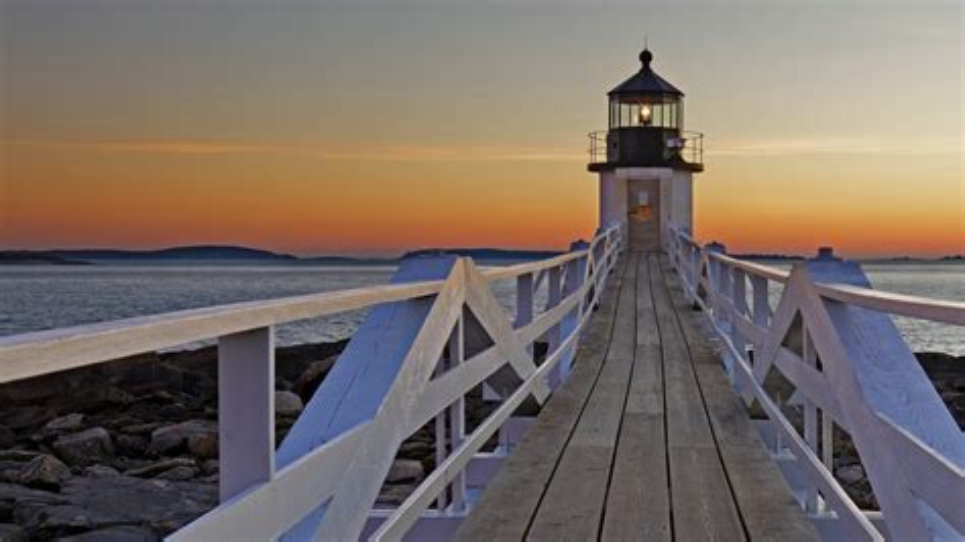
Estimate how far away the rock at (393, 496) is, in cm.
1049.6
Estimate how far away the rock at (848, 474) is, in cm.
1260.2
